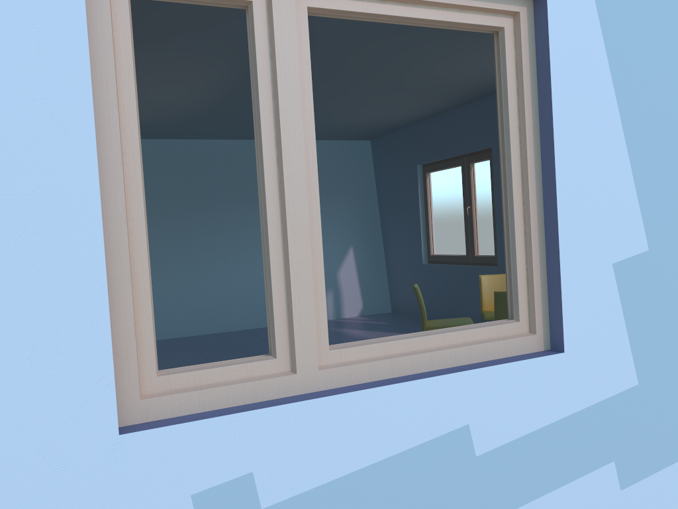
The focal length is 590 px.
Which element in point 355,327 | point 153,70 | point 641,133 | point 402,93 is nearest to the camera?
point 641,133

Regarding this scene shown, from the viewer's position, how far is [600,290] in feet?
7.00

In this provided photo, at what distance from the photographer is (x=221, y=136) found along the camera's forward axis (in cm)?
747

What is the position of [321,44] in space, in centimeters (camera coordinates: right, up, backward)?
(-12, 147, -409)

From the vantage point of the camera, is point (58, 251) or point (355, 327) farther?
point (355, 327)

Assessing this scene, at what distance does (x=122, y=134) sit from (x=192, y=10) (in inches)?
83.0

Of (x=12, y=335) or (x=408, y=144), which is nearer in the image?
(x=12, y=335)

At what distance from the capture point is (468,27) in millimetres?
2024

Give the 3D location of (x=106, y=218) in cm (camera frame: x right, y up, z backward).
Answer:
(-60, 9, -152)

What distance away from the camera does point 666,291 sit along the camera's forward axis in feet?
7.46

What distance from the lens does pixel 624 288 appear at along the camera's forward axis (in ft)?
7.16

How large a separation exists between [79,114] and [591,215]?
5.57ft

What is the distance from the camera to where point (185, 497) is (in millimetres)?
1539

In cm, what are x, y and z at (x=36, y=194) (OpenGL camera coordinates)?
(-72, 14, -139)

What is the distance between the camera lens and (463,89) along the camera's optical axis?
5750 mm

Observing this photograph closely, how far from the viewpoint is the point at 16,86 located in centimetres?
137

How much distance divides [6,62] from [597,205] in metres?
1.89

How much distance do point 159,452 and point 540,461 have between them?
128 centimetres

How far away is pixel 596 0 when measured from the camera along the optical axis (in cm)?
211

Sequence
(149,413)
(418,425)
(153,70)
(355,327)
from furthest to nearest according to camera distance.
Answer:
(355,327), (153,70), (418,425), (149,413)

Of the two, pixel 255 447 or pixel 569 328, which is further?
pixel 569 328

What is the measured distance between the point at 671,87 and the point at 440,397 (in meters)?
1.52

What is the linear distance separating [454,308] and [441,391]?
5.21m
